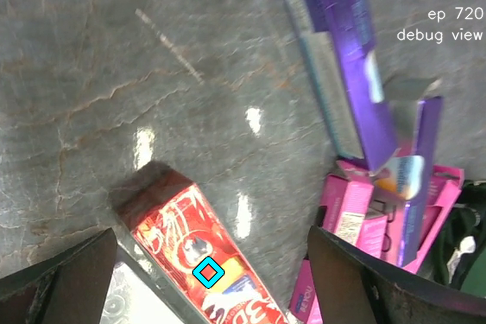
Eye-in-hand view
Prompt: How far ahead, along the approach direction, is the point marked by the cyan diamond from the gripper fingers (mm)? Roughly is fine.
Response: 39

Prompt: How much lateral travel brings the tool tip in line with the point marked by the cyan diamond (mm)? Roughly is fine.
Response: left by 3

